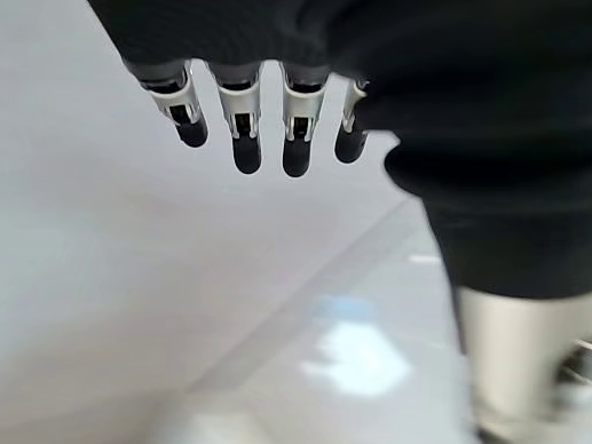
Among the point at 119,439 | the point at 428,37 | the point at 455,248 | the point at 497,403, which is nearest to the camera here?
the point at 428,37

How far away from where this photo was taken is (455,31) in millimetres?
95

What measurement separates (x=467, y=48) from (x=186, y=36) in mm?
71

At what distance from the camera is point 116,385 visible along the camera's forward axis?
1.515ft

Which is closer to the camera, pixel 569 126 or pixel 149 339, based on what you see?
pixel 569 126

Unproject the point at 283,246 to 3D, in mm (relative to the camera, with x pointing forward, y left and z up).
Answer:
(546, 20, -39)

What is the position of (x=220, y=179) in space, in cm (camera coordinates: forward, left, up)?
(55.1, 11.7, 6.5)

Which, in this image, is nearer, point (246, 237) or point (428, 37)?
point (428, 37)

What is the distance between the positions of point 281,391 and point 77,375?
276 millimetres

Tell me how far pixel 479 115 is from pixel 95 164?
0.54m

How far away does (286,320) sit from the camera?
522mm

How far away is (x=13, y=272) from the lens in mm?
468

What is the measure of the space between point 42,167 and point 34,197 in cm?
4.5

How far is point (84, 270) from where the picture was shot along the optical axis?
0.48 m

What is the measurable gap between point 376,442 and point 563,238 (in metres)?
0.48

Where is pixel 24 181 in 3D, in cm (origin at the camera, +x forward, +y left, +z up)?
(49.6, 38.4, 5.7)

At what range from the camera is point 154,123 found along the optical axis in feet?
1.81

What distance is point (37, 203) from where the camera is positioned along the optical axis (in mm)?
493

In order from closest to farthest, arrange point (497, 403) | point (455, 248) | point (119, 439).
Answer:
point (455, 248), point (497, 403), point (119, 439)

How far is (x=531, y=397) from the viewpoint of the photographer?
0.647ft

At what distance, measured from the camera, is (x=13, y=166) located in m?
0.50

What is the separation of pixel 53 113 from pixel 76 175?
10.2cm

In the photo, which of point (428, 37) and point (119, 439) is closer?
point (428, 37)
